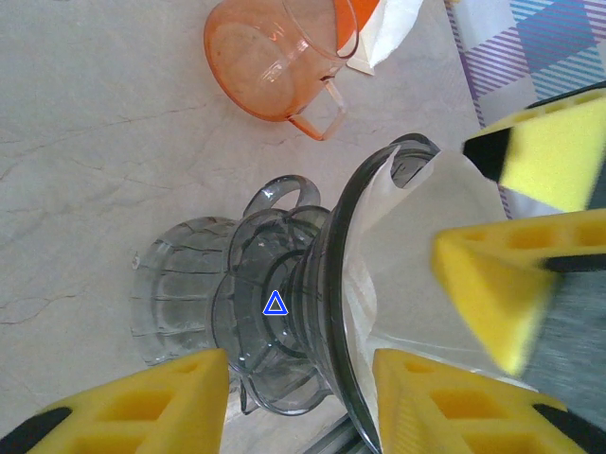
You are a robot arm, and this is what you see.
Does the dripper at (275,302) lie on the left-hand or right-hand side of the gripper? left
